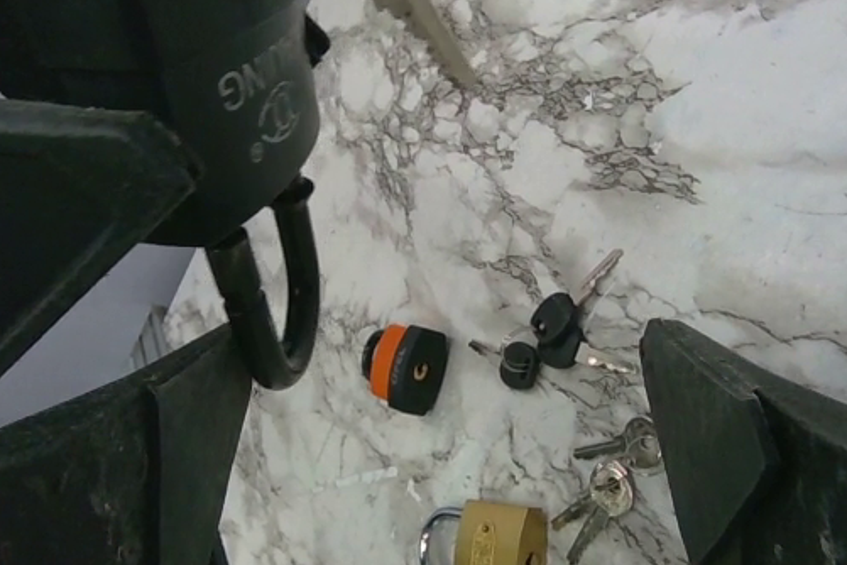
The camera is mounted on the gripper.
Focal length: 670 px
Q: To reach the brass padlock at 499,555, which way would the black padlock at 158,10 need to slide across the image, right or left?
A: right
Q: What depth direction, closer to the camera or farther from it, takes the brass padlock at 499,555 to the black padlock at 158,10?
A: closer
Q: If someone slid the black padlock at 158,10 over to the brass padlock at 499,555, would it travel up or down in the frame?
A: down
